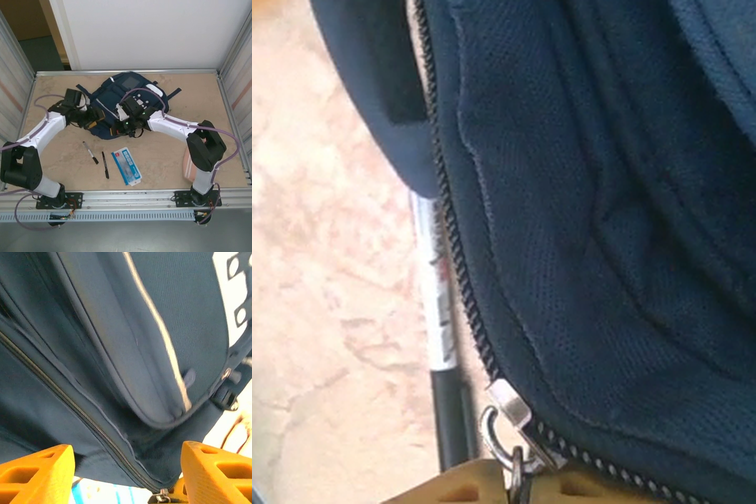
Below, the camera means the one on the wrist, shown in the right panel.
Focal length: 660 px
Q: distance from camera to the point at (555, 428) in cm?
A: 8.1
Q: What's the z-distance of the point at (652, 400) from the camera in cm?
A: 8.3
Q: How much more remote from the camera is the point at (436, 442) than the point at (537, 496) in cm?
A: 18.6
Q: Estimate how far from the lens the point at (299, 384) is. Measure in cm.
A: 32.7
